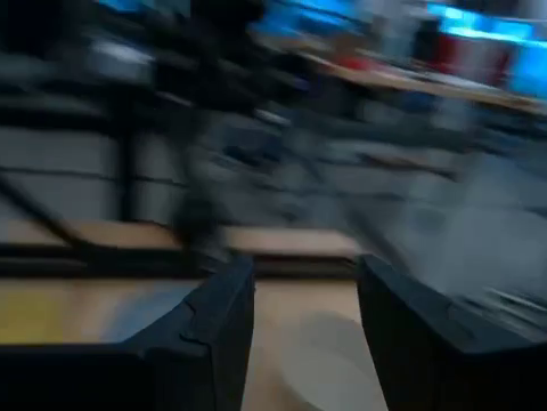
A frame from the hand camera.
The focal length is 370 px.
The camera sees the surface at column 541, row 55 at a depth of 317.0 centimeters.
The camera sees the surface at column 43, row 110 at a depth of 81.3 centimeters.
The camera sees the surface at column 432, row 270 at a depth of 229.9 centimeters.
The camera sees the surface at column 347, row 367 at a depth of 55.5 centimeters.
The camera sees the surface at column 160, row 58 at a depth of 39.6 centimeters.
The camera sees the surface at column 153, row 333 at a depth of 6.2 centimeters.
